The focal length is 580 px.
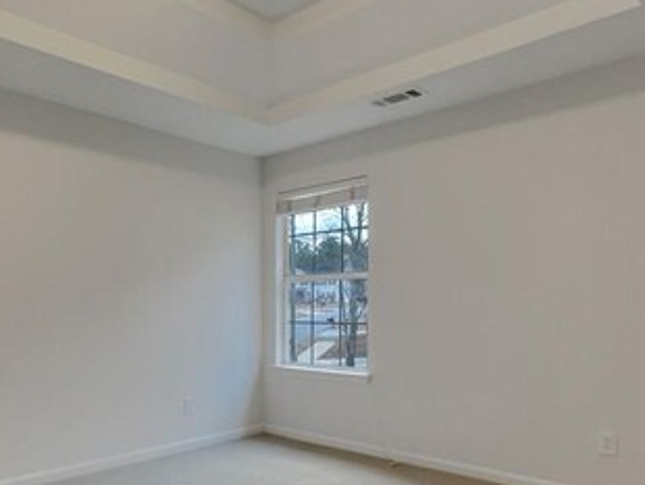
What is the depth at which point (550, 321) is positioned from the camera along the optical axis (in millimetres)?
3803

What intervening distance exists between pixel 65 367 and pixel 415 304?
2464 millimetres

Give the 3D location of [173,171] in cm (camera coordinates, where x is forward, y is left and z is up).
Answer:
(445, 117, 54)

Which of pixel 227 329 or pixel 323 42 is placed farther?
pixel 227 329

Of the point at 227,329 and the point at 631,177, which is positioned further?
the point at 227,329

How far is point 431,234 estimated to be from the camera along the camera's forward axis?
4314 mm

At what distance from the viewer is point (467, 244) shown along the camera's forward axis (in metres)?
4.16

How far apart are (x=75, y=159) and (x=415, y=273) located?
2478mm

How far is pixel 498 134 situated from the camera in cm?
412

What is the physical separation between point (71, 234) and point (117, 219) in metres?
0.39

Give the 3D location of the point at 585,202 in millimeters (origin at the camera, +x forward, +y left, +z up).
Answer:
(3778, -1428, 185)

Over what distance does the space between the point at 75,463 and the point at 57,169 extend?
1.95 meters

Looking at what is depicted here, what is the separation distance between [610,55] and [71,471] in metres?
3.95

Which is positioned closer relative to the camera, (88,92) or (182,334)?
(88,92)

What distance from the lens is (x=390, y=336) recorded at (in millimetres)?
4416

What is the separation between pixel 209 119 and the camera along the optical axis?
413 centimetres

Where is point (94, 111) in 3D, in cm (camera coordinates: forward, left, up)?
(383, 155, 88)

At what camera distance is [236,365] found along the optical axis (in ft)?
15.8

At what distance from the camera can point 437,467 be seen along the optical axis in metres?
4.07

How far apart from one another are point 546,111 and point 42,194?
311cm

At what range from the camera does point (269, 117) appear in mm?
4343
